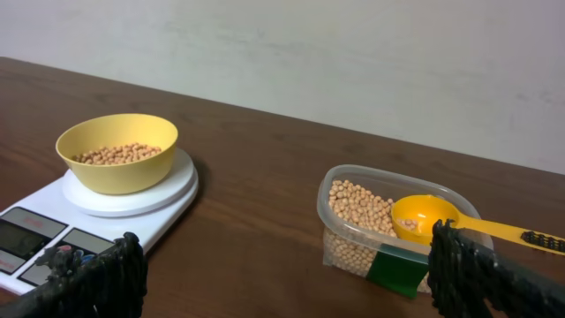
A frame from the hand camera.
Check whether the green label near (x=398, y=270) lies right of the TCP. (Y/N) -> Y
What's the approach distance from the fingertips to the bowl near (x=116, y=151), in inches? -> About 9.3 in.
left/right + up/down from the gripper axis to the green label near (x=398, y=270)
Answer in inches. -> Move 4.3 in right and 5.3 in down.
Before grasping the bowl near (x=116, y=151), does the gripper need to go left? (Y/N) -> Y
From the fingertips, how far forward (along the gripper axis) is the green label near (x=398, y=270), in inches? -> Something like 4.9 in.
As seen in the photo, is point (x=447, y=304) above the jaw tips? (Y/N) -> N.
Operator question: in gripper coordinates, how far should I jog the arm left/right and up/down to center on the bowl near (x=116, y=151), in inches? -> Move the gripper 7.7 in left and 2.5 in down.
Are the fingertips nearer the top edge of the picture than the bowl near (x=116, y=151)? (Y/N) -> N.
